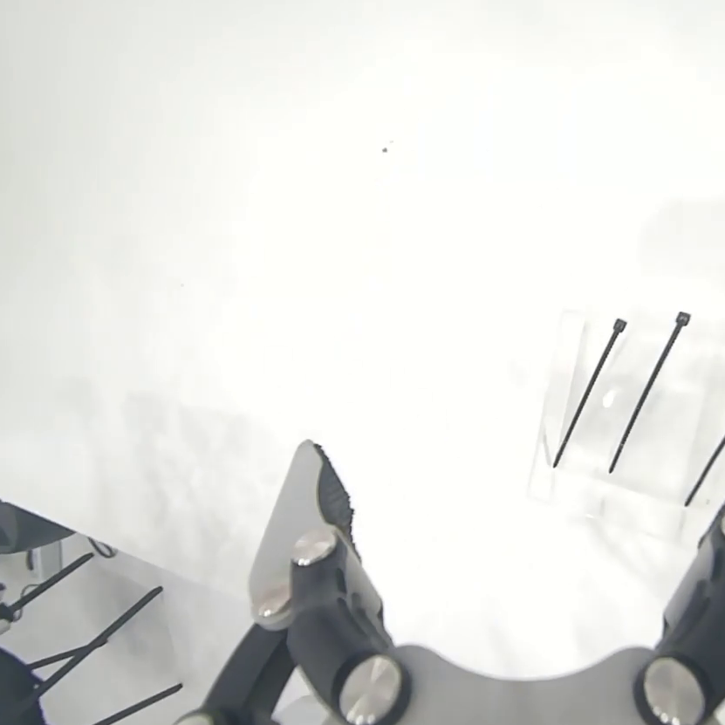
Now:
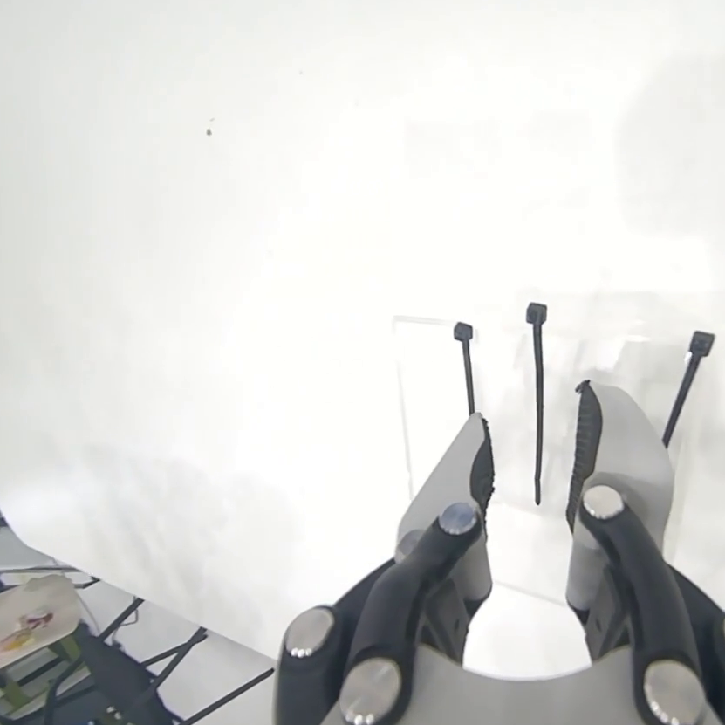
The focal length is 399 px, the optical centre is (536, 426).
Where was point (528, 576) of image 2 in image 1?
[588, 535]
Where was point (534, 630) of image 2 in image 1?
[582, 586]
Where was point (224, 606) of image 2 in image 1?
[245, 567]
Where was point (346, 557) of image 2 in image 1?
[409, 516]
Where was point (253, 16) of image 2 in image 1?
[464, 79]
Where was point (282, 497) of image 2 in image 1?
[355, 456]
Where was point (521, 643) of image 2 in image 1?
[566, 599]
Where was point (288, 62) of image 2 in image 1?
[483, 116]
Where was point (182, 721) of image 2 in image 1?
out of view
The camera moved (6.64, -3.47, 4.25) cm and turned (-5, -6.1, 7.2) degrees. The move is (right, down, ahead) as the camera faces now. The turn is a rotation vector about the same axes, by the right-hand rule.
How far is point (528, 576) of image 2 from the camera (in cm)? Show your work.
Same point in image 1: (588, 535)
Lens distortion: small
Without the rotation = (588, 535) rotated by (5, 6.1, -7.2) degrees = (642, 490)
Shift in x = 642 - 528 = 114 px
Pixels from centre = 642 - 536 = 106 px
Depth = (focal length × move right - pixels from centre × move ahead) / shift = (399 × 6.64 - 106 × 4.25) / 114 = (2649.36 - 450.5) / 114 = 2198.86 / 114 = 19.3 cm
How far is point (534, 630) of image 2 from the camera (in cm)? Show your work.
Same point in image 1: (582, 586)
Lens distortion: small
Without the rotation = (582, 586) rotated by (5, 6.1, -7.2) degrees = (641, 540)
Shift in x = 641 - 534 = 107 px
Pixels from centre = 641 - 536 = 105 px
Depth = (focal length × move right - pixels from centre × move ahead) / shift = (399 × 6.64 - 105 × 4.25) / 107 = (2649.36 - 446.25) / 107 = 2203.11 / 107 = 20.6 cm
